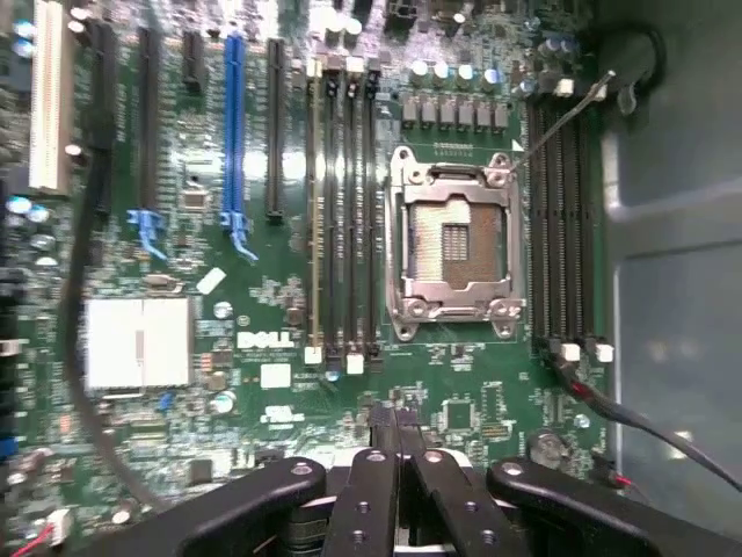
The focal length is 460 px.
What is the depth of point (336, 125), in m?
0.238
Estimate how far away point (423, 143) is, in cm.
24.8
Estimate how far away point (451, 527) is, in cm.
7.9
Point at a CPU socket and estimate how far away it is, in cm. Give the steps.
Position in the image: (452, 234)
Opposite edges: (452, 164), (455, 321)
Size in the image = √((455 - 452)² + (321 - 164)²) = 157 px
Actual size ≈ 8.5 cm
Distance = focal length · actual size / size in the image = 460 · 8.5 / 157 = 24.9 cm
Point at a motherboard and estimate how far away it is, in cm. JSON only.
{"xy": [326, 254], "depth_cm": 23.4}
